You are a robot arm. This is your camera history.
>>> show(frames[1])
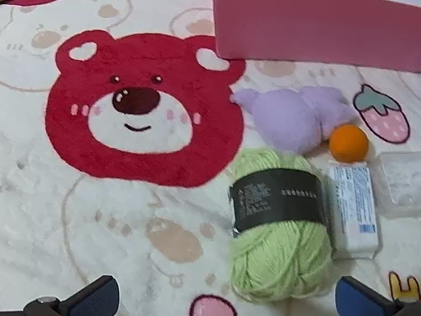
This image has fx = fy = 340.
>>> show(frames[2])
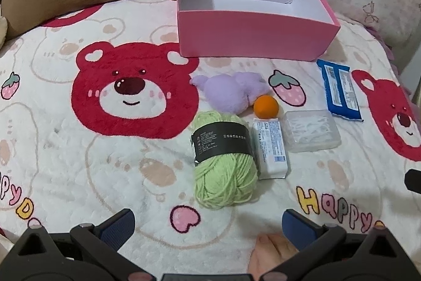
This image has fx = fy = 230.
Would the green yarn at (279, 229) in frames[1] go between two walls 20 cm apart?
yes

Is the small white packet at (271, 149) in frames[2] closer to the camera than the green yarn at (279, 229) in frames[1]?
no

